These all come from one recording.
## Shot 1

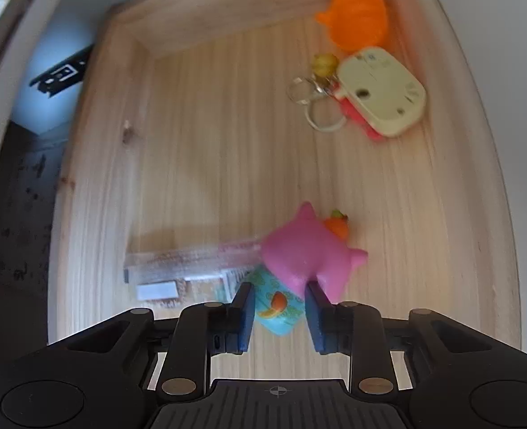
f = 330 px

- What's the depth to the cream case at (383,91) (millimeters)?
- 174 millimetres.
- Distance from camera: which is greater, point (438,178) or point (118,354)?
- Point (438,178).
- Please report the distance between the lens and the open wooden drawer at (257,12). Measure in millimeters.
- 224 millimetres.
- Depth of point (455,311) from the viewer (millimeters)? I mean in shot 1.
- 158 millimetres.
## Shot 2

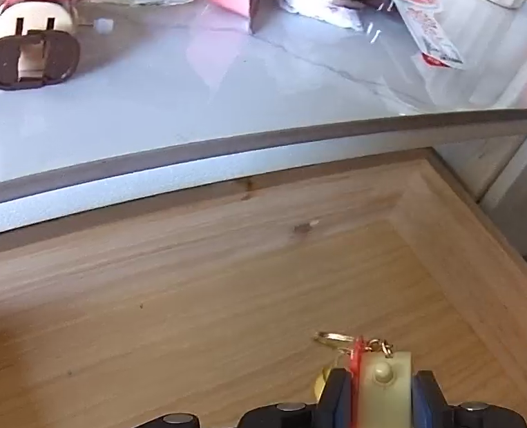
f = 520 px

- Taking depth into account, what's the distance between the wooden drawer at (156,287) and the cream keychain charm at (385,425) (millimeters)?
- 207 millimetres.
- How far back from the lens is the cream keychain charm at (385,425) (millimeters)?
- 115 millimetres.
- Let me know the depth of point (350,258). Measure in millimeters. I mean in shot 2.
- 352 millimetres.
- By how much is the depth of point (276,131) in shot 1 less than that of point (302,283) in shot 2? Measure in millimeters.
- 114 millimetres.
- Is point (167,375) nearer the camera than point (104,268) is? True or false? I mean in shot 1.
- True.
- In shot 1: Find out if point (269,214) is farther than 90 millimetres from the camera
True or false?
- True.
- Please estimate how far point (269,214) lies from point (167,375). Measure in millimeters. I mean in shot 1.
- 145 millimetres.
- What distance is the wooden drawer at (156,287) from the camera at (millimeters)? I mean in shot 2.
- 300 millimetres.
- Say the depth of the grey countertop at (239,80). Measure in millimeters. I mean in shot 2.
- 191 millimetres.
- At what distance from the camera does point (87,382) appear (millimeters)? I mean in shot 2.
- 254 millimetres.
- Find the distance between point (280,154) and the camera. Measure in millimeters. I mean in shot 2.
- 185 millimetres.
